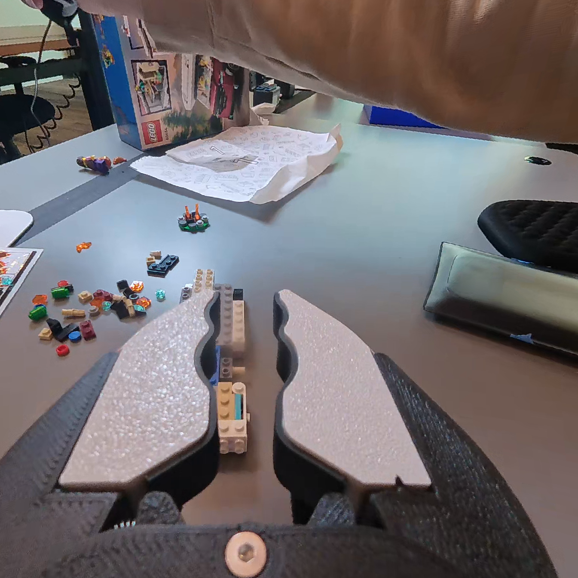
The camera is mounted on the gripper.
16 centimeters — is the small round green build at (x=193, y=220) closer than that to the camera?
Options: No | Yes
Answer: No
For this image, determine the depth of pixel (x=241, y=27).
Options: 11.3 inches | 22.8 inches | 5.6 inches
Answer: 11.3 inches
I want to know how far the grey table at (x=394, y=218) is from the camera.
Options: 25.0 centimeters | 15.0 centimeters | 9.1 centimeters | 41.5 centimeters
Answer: 41.5 centimeters
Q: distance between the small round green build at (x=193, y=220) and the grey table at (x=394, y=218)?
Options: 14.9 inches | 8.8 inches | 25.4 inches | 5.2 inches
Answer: 8.8 inches
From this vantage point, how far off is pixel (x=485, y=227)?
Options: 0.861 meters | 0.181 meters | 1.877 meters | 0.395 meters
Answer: 0.395 meters
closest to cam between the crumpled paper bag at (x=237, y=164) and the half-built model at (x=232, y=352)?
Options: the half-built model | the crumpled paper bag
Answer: the half-built model
